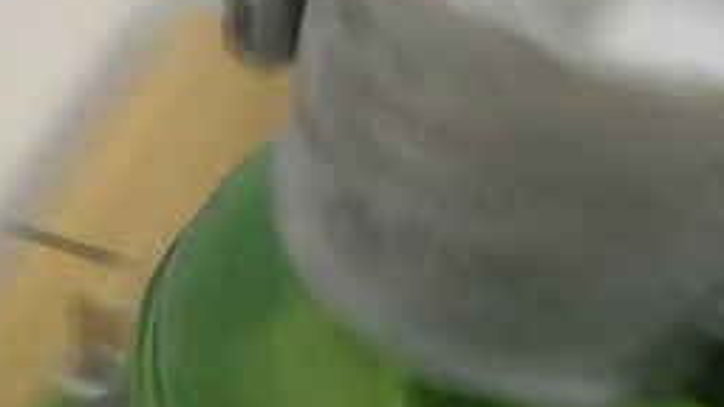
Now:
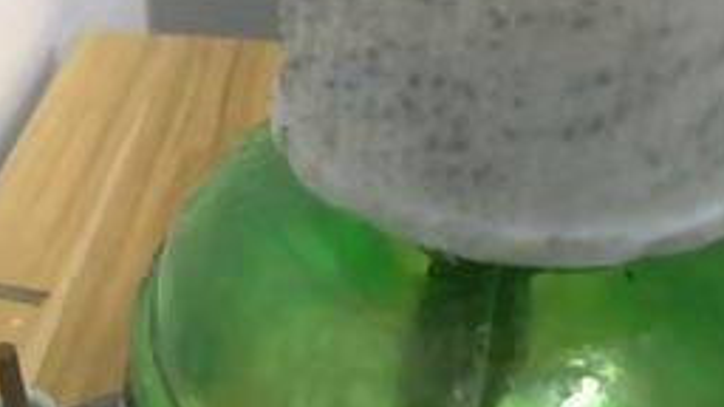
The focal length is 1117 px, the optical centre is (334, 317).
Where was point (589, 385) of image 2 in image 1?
moved
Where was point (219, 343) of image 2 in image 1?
moved
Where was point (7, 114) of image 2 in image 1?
[95, 81]
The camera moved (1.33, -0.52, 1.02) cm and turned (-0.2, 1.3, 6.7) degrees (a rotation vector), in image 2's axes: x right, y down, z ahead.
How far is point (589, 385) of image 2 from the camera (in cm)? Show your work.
In image 1: it moved, so can't triangulate
Estimated depth ≈ 5.8 cm
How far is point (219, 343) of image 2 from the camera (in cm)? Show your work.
In image 1: it moved, so can't triangulate
Estimated depth ≈ 6.2 cm
